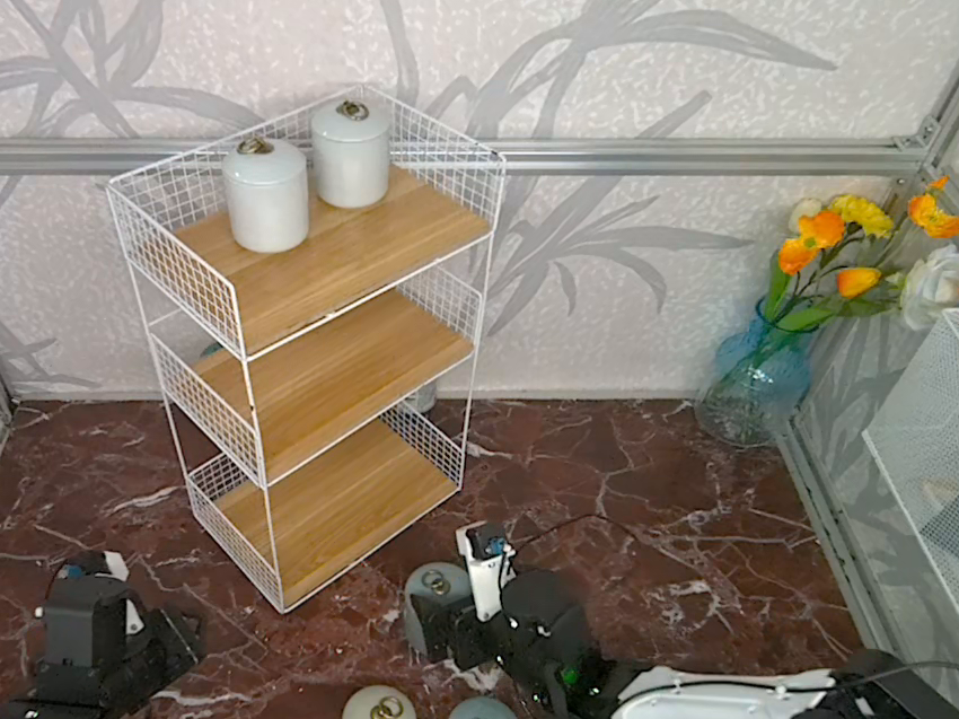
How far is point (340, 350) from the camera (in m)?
0.937
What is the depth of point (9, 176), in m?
1.000
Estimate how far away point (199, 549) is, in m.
1.060
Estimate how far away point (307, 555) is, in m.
1.042
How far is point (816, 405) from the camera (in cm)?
123.9
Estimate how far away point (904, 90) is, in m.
0.928
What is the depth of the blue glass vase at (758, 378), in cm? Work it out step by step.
Endpoints: (726, 443), (790, 313)
True size ≈ 19.9 cm
Size in the image = √((790 - 726)² + (443 - 313)²) = 145 px
Focal length ≈ 830 px
Distance = focal length × true size / size in the image = 830 × 19.9 / 145 = 113.9 cm
